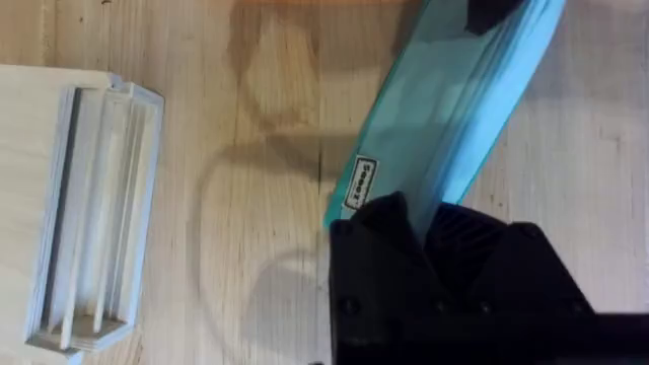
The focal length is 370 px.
- Euclidean the white box located at [96, 212]–the bag located at [447, 112] (centimeters): 24.3
- depth to the white box located at [96, 212] (centimeters): 26.3
- more distant of pixel [271, 228] / the bag located at [447, 112]: pixel [271, 228]
- pixel [60, 254] vs pixel [208, 47] nearer: pixel [60, 254]
- 3D dist pixel [60, 254] to pixel [208, 47] (centimeters): 18.3
